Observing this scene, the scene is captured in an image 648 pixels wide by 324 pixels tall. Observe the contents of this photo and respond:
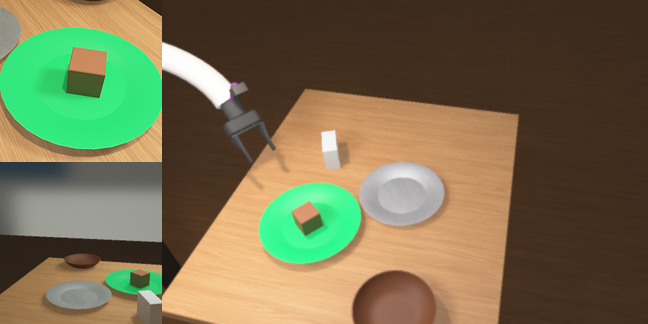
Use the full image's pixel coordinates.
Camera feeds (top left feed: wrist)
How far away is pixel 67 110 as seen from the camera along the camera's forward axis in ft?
1.049

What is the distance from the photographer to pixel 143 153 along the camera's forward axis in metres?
0.291

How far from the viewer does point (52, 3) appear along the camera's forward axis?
53.3cm

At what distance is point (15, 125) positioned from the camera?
0.979 feet

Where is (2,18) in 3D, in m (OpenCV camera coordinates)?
(-0.163, -0.128, 0.450)

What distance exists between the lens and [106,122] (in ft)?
1.013

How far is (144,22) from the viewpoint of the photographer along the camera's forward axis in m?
0.514

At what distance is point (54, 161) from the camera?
0.270m

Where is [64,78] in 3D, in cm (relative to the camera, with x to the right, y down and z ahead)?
(-2.8, -0.4, 36.3)

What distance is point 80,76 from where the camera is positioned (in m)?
0.312
